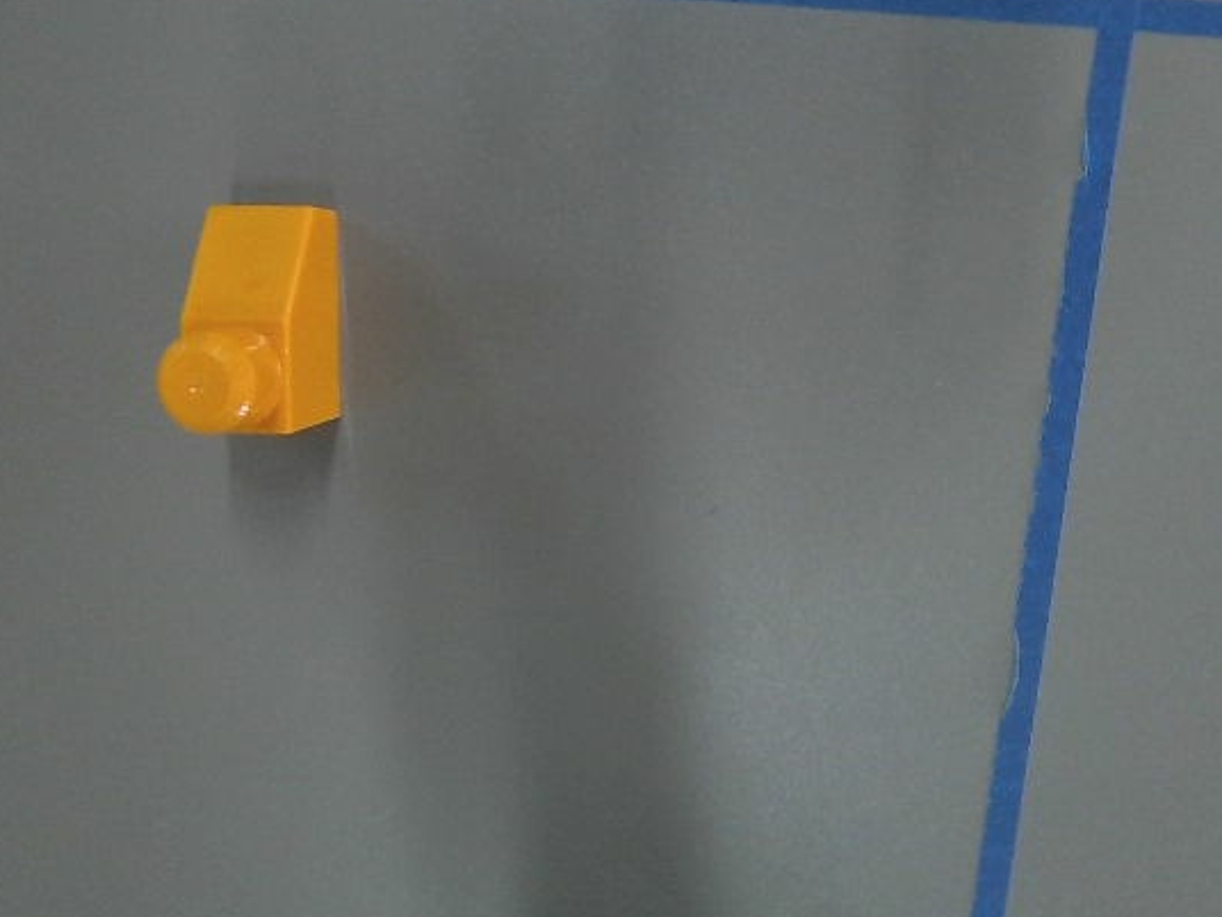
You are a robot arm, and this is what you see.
**In the real world, how wide is the orange block?
(A) 0.04 m (B) 0.02 m (C) 0.07 m (D) 0.03 m**
(A)

**Work out how far the orange block is from the camera's viewpoint.
(A) 0.44 m (B) 0.28 m**
(B)

